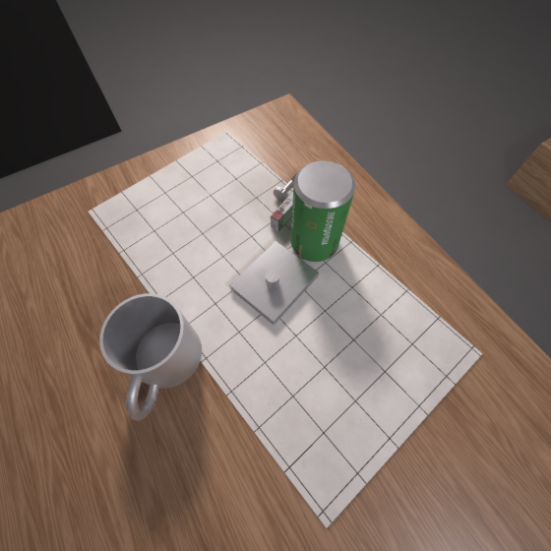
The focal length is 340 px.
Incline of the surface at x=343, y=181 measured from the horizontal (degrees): 0°
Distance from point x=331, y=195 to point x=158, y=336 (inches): 10 inches
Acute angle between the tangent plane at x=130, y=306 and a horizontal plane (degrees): 89°
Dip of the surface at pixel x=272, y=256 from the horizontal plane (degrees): 0°
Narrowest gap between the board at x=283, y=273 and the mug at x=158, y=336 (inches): 3 inches
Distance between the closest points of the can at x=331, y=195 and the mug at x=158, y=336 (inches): 7 inches
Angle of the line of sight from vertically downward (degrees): 27°
